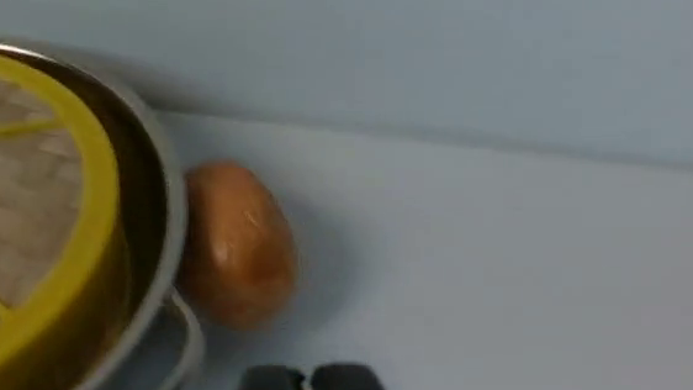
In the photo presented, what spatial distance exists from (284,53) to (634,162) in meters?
0.203

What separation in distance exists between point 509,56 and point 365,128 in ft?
0.333

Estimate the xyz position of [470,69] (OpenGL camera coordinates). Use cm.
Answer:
(6.6, 6.8, -60.6)

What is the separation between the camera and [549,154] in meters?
0.642

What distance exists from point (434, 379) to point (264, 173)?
166 mm

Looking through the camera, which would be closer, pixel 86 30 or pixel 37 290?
pixel 37 290

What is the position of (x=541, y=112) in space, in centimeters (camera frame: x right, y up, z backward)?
(10.6, 4.5, -61.9)

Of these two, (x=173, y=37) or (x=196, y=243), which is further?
(x=173, y=37)

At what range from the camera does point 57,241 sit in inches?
18.56

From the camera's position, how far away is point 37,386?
1.449 ft

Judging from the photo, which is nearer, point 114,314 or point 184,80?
point 114,314

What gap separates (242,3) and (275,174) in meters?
0.100

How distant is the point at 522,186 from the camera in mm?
625

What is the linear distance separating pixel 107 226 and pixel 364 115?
211mm

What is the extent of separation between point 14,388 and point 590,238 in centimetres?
31.0

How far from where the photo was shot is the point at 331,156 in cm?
64.4

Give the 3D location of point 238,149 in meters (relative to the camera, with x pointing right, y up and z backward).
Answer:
(-0.063, 0.026, -0.649)

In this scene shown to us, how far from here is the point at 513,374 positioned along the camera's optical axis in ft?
1.764

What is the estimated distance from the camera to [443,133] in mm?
644

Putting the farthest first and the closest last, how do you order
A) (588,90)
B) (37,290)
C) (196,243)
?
(588,90) → (196,243) → (37,290)

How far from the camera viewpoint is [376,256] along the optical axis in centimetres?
59.1

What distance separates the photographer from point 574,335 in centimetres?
55.4

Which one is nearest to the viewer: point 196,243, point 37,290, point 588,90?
point 37,290
